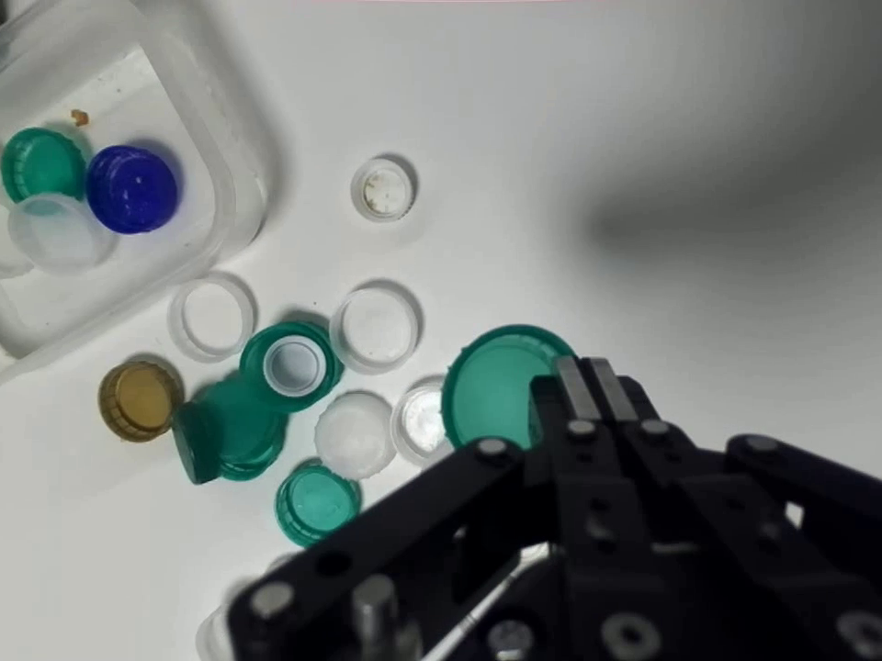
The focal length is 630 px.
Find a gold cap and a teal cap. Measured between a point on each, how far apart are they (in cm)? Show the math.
Gold cap: at (140, 397), depth ~ 31.7 cm
Teal cap: at (316, 507), depth ~ 31.0 cm
Difference in the image plane ~ 10.5 cm
Depth difference = 31.7 - 31.0 = 0.7 cm
Straight-line distance = sqrt(difference in the image plane**2 + depth difference**2) = sqrt(10.5**2 + 0.7**2) = 10.5 cm
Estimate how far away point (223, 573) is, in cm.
33.0
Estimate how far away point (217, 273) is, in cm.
30.5
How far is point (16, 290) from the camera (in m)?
0.32
